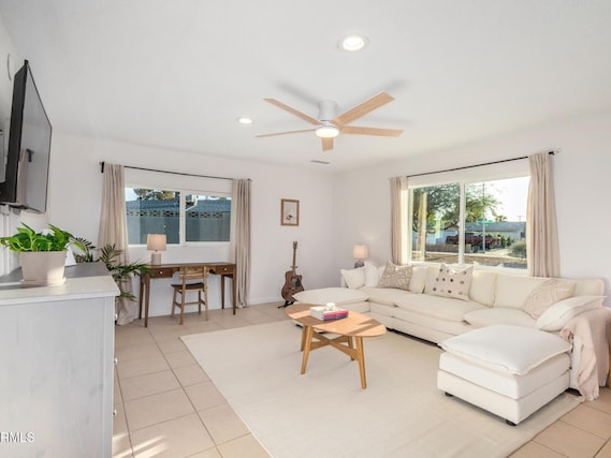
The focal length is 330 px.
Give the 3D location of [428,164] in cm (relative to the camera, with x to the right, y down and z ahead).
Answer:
(189, -98, 503)

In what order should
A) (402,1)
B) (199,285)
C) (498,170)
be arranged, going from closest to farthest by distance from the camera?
1. (402,1)
2. (498,170)
3. (199,285)

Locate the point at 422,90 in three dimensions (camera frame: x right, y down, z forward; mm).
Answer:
(992, -1175, 2793)

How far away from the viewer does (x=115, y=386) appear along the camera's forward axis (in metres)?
2.73

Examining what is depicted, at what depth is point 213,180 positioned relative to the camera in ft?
17.9

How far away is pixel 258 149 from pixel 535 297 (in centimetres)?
390

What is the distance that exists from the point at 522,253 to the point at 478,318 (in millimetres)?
1256

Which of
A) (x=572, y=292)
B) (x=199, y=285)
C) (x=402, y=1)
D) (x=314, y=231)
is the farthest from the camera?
(x=314, y=231)

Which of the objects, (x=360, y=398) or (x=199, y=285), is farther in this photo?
(x=199, y=285)

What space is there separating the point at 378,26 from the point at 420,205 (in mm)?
3718

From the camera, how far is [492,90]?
279cm

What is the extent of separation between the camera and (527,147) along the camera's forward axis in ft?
12.8

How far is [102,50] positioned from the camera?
87.9 inches

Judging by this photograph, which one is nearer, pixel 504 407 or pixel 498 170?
pixel 504 407

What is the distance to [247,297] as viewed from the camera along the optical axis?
18.5ft

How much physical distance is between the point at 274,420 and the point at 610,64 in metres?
3.47

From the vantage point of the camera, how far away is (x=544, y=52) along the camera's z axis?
2.19 meters

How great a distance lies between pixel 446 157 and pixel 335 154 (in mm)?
1625

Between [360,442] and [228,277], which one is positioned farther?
[228,277]

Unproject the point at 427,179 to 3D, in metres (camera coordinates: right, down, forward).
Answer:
(1.87, -0.75, 5.03)

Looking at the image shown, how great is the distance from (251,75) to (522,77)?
2099mm

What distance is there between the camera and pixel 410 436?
214cm

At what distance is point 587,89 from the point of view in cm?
277
